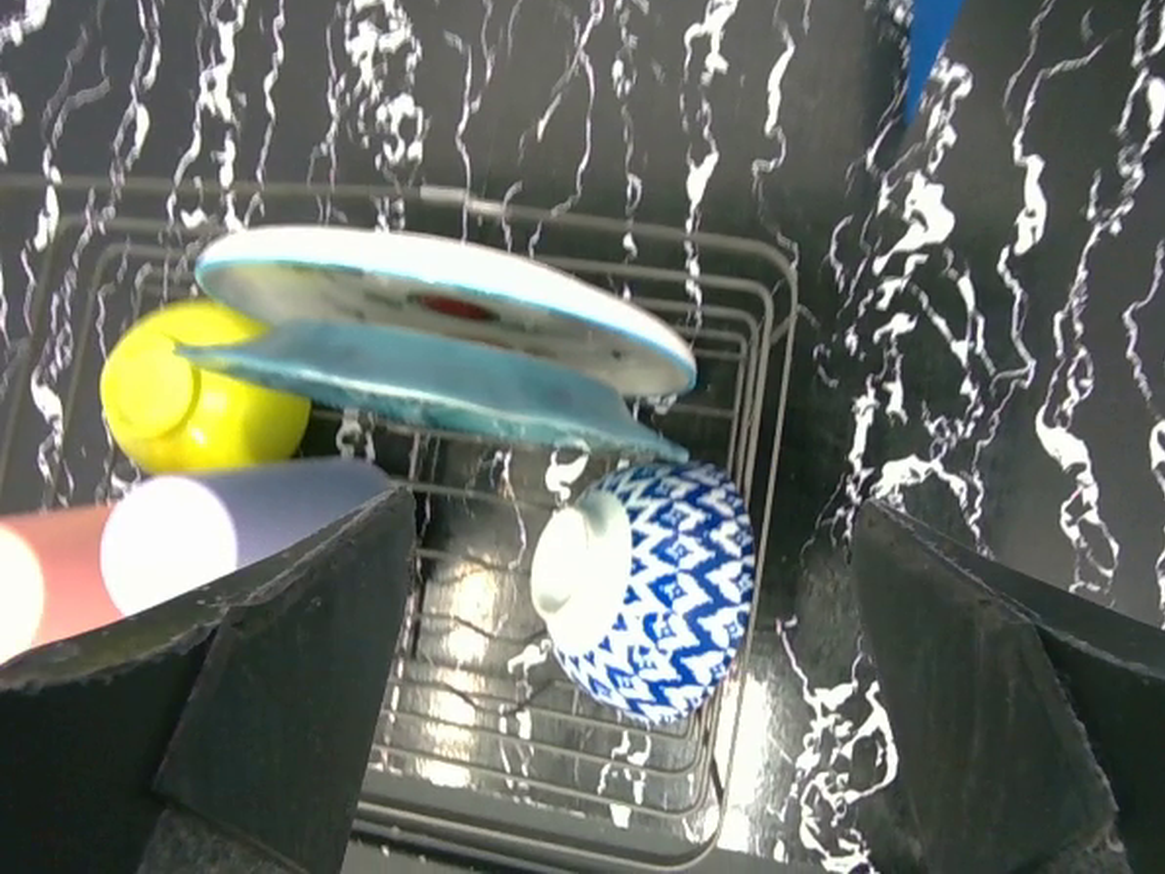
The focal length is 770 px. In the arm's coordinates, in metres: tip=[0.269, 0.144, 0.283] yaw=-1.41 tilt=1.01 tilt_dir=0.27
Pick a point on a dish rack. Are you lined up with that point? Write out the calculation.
Dish rack: at (497, 761)
Going straight down, the gripper lands at: (700, 514)
Offset right in the image ≈ -0.125 m
Offset up in the image ≈ -0.134 m
Image right, in the arm's axes = (cos(yaw), sin(yaw)) = (cos(-1.41), sin(-1.41)) = (0.160, -0.987)
Image up, in the arm's axes = (-sin(yaw), cos(yaw)) = (0.987, 0.160)
Move = offset right × image right + offset up × image up = -0.125 × (0.160, -0.987) + (-0.134) × (0.987, 0.160) = (-0.152, 0.102) m
Goal = tip + move = (0.269, 0.144) + (-0.152, 0.102) = (0.117, 0.246) m
Distance to move = √((-0.152)² + 0.102²) = 0.183 m
Lined up (within 0.02 m)? 0.183 ≥ 0.02, so no
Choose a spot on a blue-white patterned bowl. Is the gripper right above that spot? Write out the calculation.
Blue-white patterned bowl: at (646, 569)
Going straight down, the gripper lands at: (700, 514)
Offset right in the image ≈ -0.020 m
Offset up in the image ≈ -0.021 m
Image right, in the arm's axes = (cos(yaw), sin(yaw)) = (cos(-1.41), sin(-1.41)) = (0.160, -0.987)
Image up, in the arm's axes = (-sin(yaw), cos(yaw)) = (0.987, 0.160)
Move = offset right × image right + offset up × image up = -0.020 × (0.160, -0.987) + (-0.021) × (0.987, 0.160) = (-0.024, 0.016) m
Goal = tip + move = (0.269, 0.144) + (-0.024, 0.016) = (0.245, 0.160) m
Distance to move = √((-0.024)² + 0.016²) = 0.029 m
Lined up (within 0.02 m)? 0.029 ≥ 0.02, so no
